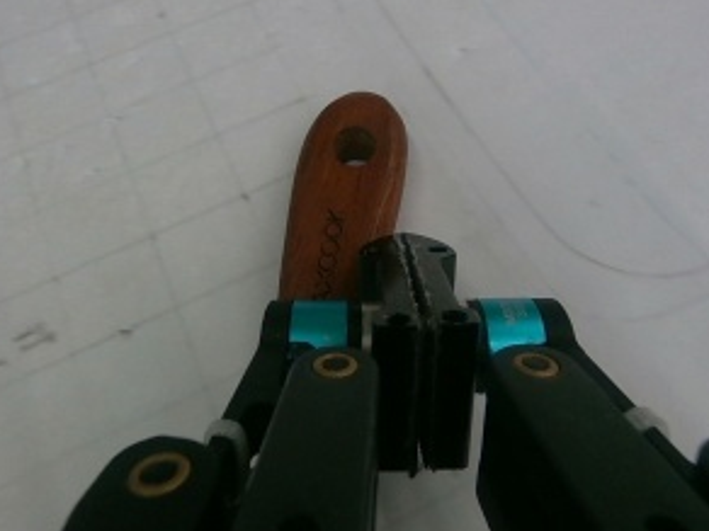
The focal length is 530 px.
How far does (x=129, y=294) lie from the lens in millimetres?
117

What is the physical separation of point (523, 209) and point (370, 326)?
59 mm

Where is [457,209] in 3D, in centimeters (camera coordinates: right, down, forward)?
(2.4, -1.3, 12.2)

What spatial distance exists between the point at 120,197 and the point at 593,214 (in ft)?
0.365

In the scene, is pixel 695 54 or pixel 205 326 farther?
pixel 695 54

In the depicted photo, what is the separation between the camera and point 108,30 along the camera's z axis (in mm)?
147

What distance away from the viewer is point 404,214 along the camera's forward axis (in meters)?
0.121

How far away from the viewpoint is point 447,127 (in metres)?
0.130

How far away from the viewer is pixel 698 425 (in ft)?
0.336

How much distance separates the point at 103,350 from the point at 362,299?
61 millimetres

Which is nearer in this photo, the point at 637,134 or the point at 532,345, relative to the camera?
the point at 532,345

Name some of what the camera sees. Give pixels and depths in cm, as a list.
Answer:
- wooden spoon (341, 214): 9.6 cm

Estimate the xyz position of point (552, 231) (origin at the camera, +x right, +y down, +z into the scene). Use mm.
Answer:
(44, -8, 119)

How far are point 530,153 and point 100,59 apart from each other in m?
0.117

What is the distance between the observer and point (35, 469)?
10.4 centimetres

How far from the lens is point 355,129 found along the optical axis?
10.1 centimetres

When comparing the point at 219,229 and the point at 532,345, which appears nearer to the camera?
the point at 532,345

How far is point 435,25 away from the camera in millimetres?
142
